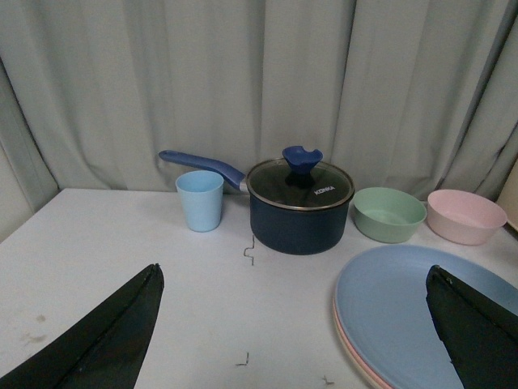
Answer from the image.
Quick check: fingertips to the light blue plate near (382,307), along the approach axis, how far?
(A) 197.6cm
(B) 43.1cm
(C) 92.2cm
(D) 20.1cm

D

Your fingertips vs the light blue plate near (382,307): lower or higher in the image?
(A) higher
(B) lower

A

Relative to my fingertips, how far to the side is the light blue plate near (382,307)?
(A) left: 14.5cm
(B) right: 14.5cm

B

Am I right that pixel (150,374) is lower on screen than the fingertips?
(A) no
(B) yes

B

